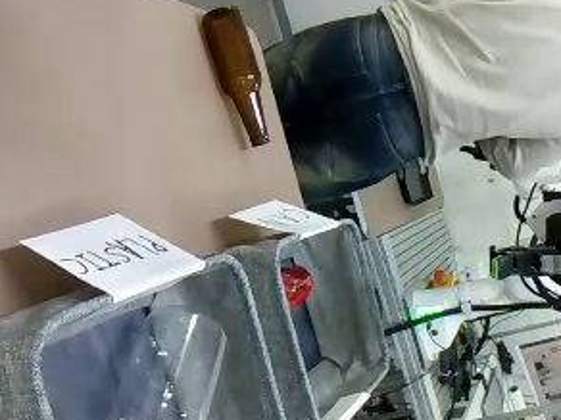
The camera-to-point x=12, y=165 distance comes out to 22 in.
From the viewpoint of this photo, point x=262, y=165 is 39 in away.
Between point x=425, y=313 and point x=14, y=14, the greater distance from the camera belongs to point x=425, y=313.
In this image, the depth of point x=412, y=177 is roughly 90 in.
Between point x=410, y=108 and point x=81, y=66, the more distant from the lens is point x=410, y=108.
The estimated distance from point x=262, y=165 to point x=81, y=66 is 14 in.
